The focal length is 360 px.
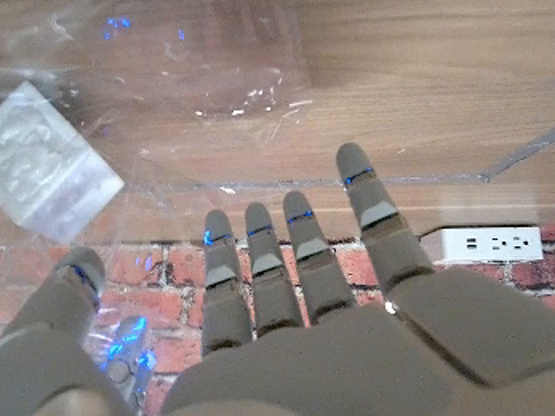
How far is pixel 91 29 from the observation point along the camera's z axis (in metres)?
0.155

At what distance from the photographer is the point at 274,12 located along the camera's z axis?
15.8 cm

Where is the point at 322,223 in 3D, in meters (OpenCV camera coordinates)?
(0.060, 0.022, 0.515)

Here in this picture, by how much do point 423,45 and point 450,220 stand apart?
0.393 meters

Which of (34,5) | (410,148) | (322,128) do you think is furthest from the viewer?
(410,148)

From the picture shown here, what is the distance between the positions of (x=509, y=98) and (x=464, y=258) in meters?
0.365

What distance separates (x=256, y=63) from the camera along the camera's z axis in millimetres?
187

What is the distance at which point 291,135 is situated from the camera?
0.260 metres

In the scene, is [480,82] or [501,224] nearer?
[480,82]

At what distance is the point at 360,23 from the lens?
0.552 ft

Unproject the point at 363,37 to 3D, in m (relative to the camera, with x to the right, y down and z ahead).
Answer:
(0.037, -0.070, 0.177)

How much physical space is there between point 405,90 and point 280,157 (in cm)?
10.7

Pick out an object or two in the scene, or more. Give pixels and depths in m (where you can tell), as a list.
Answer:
- cellophane [130,80]: 0.184 m
- small box [37,159]

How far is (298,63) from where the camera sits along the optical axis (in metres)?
0.189

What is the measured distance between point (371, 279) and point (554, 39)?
1.530ft

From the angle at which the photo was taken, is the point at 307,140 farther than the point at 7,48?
Yes

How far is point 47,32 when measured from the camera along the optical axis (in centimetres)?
15.4

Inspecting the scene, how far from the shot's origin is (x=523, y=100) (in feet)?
0.782
